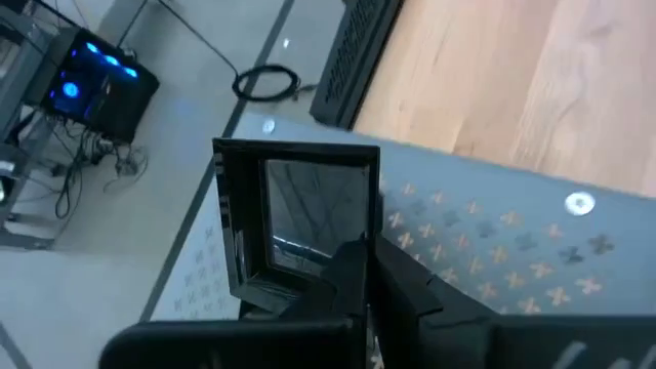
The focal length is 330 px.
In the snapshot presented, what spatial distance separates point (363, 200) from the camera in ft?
0.36

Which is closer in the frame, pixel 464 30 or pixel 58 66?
pixel 464 30

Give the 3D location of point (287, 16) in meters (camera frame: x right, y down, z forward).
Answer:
(-0.231, -0.917, 1.772)

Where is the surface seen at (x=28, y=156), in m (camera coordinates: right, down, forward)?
(-1.900, -0.198, 2.065)

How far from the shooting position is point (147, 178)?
188.2 centimetres

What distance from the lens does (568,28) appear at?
305mm

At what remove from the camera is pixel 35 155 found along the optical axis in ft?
6.90

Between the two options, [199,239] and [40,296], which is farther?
[40,296]

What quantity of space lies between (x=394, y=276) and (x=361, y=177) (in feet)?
0.14

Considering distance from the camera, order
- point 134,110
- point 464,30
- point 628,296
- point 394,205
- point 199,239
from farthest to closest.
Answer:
point 134,110
point 464,30
point 199,239
point 394,205
point 628,296

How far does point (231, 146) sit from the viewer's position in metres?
0.12

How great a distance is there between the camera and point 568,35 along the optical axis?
0.30m

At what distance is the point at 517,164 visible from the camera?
291mm

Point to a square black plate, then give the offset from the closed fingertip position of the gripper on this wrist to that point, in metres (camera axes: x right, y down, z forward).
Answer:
(308, 231), offset (-0.019, -0.003, 0.016)

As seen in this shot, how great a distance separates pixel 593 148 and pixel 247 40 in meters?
1.91

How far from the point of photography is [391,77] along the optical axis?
37.2 centimetres

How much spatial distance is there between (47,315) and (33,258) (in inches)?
18.78

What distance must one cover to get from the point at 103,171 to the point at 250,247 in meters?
2.43
